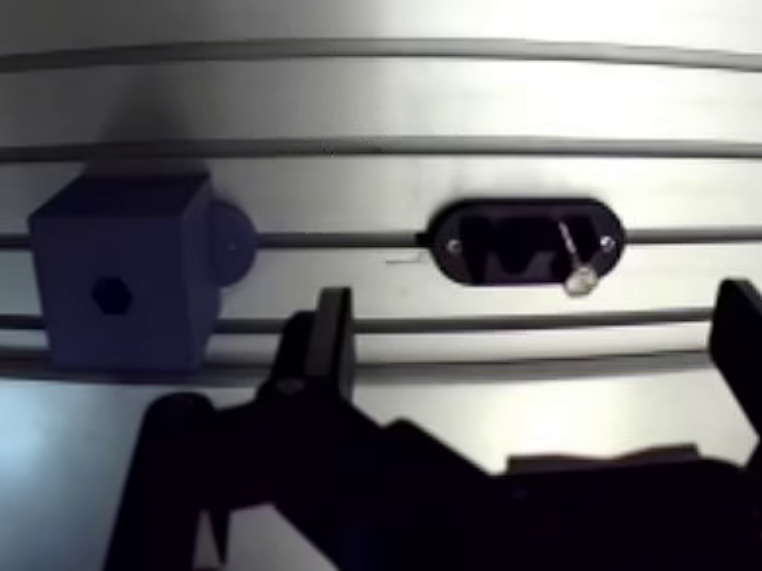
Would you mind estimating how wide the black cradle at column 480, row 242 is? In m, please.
0.043 m.
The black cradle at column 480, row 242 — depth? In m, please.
0.381 m.
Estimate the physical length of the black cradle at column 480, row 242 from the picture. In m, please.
0.108 m.
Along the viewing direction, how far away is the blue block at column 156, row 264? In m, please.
0.313 m.
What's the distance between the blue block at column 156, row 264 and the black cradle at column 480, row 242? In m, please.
0.161 m.
